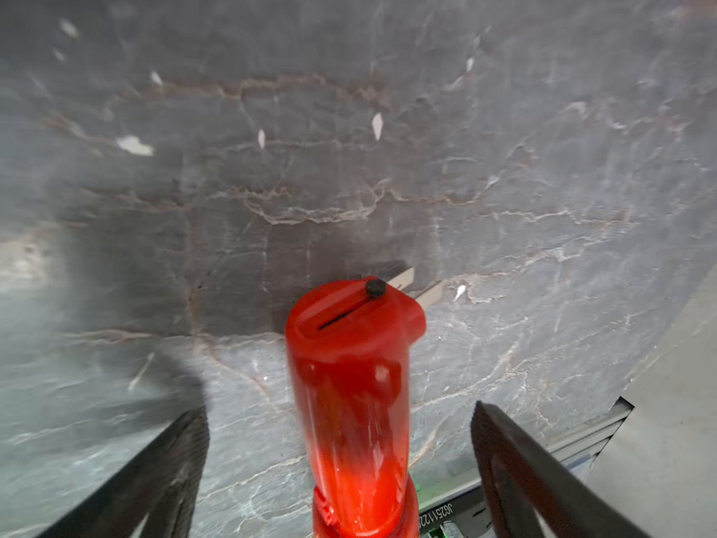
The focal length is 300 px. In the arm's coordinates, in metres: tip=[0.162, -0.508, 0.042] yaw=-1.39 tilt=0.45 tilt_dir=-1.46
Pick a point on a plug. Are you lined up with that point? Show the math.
Plug: pixel (403, 277)
Where the gripper would land: (342, 427)
Offset right in the picture ≈ 0.036 m
Offset up in the picture ≈ 0.030 m
Picture right, in the arm's axes = (cos(yaw), sin(yaw)) = (cos(-1.39), sin(-1.39)) = (0.180, -0.984)
Picture up, in the arm's axes = (-sin(yaw), cos(yaw)) = (0.984, 0.180)
Move = offset right * picture right + offset up * picture up = 0.036 * (0.180, -0.984) + 0.030 * (0.984, 0.180) = (0.036, -0.030) m
Goal = tip + move = (0.162, -0.508) + (0.036, -0.030) = (0.198, -0.538) m
Length of the move = sqrt(0.036^2 + (-0.030)^2) = 0.047 m
Lined up (within 0.02 m)? 0.047 >= 0.02, so no
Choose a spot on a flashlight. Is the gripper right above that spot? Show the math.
Flashlight: pixel (349, 381)
Where the gripper would land: (342, 427)
Offset right in the picture ≈ -0.001 m
Offset up in the picture ≈ 0.028 m
Picture right, in the arm's axes = (cos(yaw), sin(yaw)) = (cos(-1.39), sin(-1.39)) = (0.180, -0.984)
Picture up, in the arm's axes = (-sin(yaw), cos(yaw)) = (0.984, 0.180)
Move = offset right * picture right + offset up * picture up = -0.001 * (0.180, -0.984) + 0.028 * (0.984, 0.180) = (0.027, 0.006) m
Goal = tip + move = (0.162, -0.508) + (0.027, 0.006) = (0.189, -0.502) m
Length of the move = sqrt(0.027^2 + 0.006^2) = 0.028 m
Lined up (within 0.02 m)? 0.028 >= 0.02, so no
